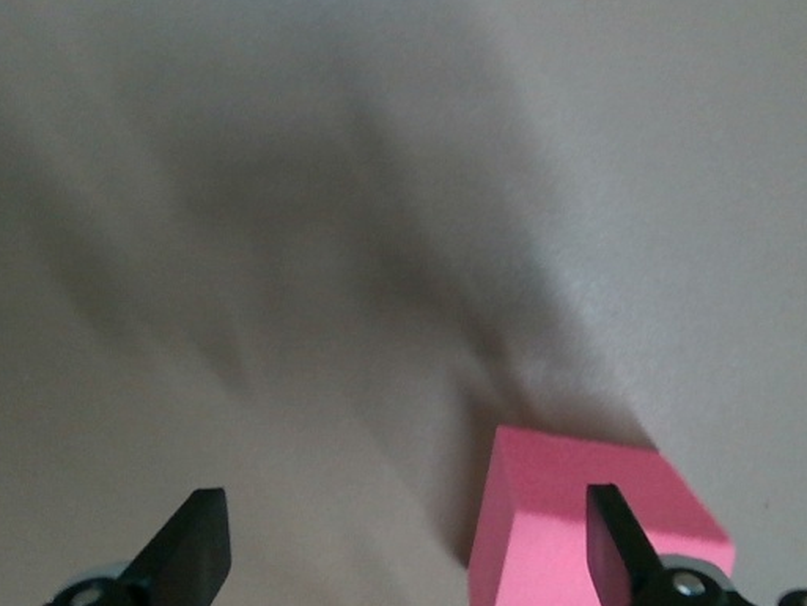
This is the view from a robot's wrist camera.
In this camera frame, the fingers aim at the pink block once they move down.
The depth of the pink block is 16.1 centimetres.
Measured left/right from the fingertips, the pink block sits 3.3 centimetres right.
